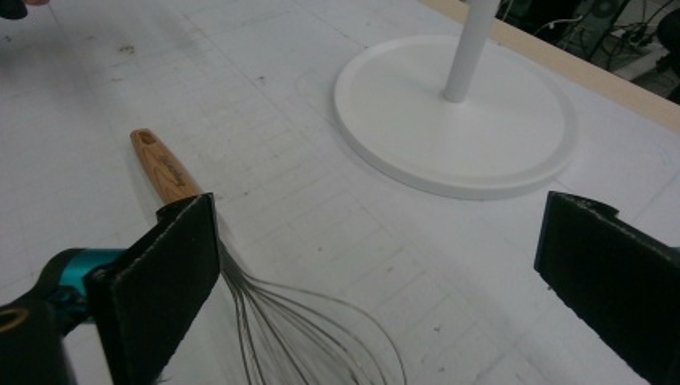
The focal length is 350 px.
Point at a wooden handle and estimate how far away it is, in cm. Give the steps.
Location: (175, 186)
Opposite edges: (147, 175), (174, 157)
Apparent size = √((174 - 147)² + (175 - 157)²) = 32 px
Real size ≈ 2.1 cm
Distance from the camera = focal length · real size / apparent size = 350 · 2.1 / 32 = 23.0 cm
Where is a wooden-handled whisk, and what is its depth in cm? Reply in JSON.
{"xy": [300, 348], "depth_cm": 17.7}
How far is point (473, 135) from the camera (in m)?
0.27
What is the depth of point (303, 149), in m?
0.27
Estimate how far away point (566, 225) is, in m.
0.08
